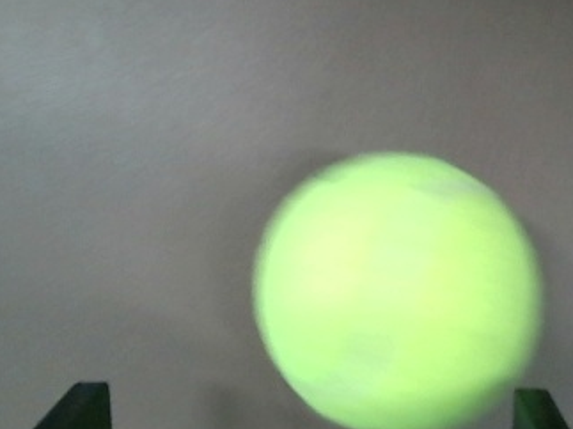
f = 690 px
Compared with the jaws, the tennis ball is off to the right.
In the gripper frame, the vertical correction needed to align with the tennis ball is 1 in up.
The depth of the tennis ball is 6 in.
